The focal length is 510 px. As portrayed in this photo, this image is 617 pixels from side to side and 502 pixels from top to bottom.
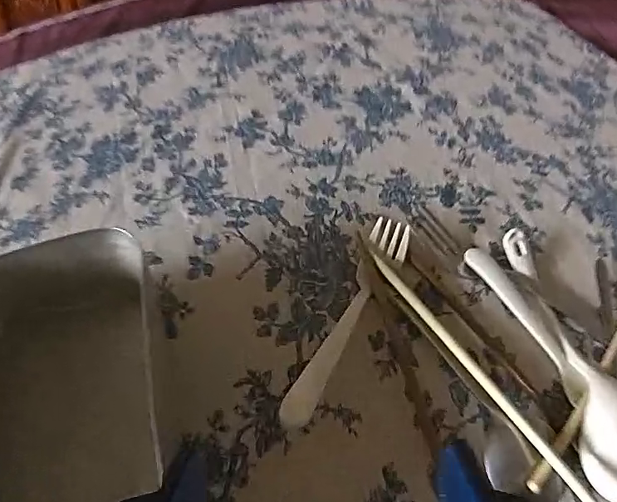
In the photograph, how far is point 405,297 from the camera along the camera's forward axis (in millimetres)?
273

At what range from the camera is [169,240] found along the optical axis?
319 millimetres

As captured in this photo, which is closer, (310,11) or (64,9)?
(310,11)

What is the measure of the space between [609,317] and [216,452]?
238 mm

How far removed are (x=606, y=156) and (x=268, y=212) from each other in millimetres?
294

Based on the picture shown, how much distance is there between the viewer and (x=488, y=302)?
279 mm

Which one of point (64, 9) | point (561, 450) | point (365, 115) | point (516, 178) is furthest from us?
point (64, 9)

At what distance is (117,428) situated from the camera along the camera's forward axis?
228 mm

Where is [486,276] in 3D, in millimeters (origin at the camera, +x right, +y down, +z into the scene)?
(101, 13, 280)

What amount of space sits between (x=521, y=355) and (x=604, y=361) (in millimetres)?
48

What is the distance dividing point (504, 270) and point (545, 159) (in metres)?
0.146

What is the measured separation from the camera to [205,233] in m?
0.322

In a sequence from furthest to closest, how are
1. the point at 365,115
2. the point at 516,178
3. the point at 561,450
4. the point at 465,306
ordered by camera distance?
the point at 365,115
the point at 516,178
the point at 465,306
the point at 561,450

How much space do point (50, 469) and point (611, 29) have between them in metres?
1.151

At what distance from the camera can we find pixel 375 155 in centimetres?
37.6

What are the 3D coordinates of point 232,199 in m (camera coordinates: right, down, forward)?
(-0.052, -0.036, 0.344)

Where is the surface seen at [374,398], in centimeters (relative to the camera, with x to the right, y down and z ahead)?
(3.2, 7.2, 24.1)

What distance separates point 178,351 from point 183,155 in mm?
178

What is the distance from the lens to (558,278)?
291 millimetres

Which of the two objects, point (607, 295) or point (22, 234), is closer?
point (607, 295)

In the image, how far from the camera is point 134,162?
0.380 m

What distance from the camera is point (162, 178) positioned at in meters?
0.363

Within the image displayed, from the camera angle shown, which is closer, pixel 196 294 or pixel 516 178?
pixel 196 294
